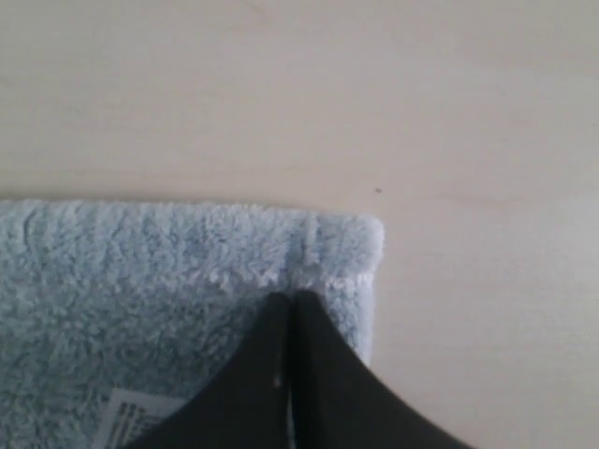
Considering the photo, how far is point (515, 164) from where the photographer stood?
135mm

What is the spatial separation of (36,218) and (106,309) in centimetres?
2.7

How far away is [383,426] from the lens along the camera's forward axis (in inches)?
2.52

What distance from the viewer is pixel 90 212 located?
4.33 inches

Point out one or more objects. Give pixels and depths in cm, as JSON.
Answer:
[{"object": "label", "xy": [130, 415], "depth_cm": 11.2}, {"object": "hem", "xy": [310, 246], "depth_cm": 11.7}]

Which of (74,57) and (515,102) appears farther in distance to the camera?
(515,102)

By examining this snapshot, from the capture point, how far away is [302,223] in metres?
0.118

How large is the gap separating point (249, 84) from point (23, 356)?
0.085 m

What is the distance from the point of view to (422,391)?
13.2 cm

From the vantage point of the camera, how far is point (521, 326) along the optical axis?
0.138 m

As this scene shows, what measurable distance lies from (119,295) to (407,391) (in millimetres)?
82

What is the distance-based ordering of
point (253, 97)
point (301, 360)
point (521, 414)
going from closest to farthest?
1. point (301, 360)
2. point (253, 97)
3. point (521, 414)

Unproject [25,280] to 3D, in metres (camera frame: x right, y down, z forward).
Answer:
(-0.064, 0.017, 0.109)

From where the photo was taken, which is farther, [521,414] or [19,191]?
[521,414]

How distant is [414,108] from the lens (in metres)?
0.128

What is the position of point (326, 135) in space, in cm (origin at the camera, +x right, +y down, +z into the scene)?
(0.7, -1.9, 12.2)

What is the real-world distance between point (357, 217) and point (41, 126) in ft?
0.258

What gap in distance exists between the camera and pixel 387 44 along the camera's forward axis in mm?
125
